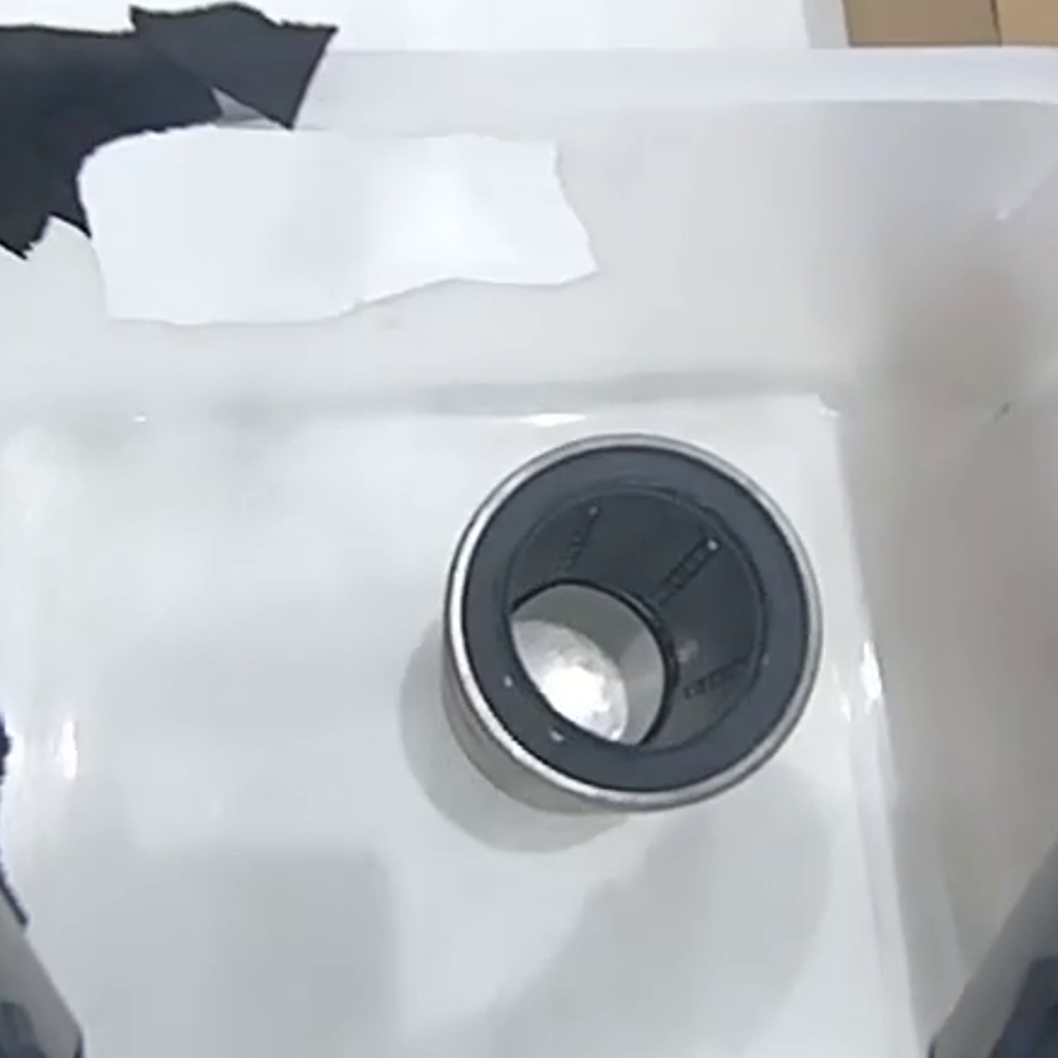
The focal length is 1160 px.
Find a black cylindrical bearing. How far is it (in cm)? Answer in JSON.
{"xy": [608, 637], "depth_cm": 22.0}
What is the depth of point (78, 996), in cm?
19.9
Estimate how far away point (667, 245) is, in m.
0.19
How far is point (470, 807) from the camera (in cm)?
21.5
